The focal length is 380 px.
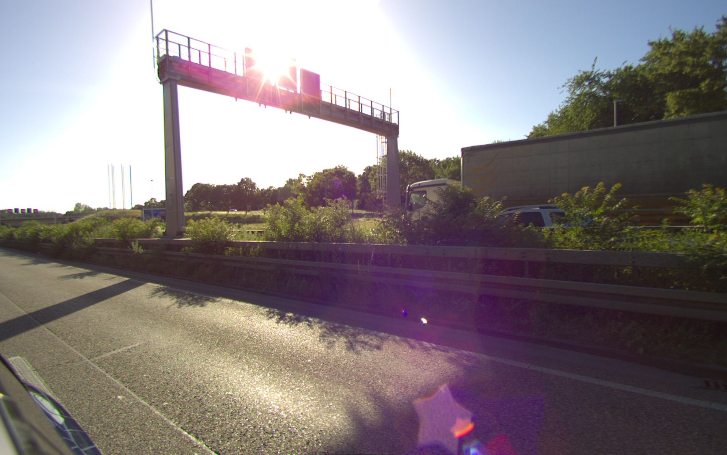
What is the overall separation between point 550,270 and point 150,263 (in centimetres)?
1359

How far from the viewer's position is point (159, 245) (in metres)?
13.8

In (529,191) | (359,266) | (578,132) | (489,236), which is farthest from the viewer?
(529,191)

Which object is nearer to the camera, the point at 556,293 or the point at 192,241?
the point at 556,293

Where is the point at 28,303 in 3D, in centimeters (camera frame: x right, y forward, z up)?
(-714, 819, -162)

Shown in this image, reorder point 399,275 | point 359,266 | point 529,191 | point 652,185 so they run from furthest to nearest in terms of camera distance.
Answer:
point 529,191
point 652,185
point 359,266
point 399,275

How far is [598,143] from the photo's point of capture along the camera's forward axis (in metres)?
11.5

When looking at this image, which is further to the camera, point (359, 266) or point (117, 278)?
point (117, 278)

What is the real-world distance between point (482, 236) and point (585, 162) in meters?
7.40

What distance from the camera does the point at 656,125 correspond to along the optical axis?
417 inches

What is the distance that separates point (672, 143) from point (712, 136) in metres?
0.80

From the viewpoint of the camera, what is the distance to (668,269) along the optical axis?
4910mm

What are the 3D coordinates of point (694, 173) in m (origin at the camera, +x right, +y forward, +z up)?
(8.98, 10.08, 1.37)

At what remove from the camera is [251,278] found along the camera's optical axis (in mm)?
9620

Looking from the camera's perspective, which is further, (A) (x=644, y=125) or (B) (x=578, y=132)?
(B) (x=578, y=132)

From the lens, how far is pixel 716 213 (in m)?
5.51

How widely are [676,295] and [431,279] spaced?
10.6 ft

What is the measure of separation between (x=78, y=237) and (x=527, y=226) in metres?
24.6

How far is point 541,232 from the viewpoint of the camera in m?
6.28

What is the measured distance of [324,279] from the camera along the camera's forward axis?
883 centimetres

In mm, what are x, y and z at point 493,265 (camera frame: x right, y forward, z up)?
(2149, 5993, -609)

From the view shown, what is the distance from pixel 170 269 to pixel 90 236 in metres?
10.6

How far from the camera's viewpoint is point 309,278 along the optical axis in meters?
8.59
